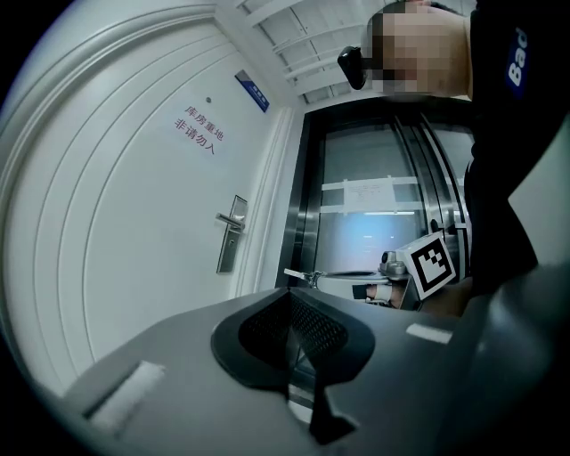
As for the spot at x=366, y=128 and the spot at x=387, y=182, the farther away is the spot at x=366, y=128.
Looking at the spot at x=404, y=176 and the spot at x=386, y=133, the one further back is the spot at x=386, y=133.
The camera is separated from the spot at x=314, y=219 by 91.9 centimeters.
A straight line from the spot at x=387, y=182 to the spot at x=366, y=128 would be 60.8 centimeters long.
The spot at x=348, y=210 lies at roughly 82.7 centimeters from the camera.
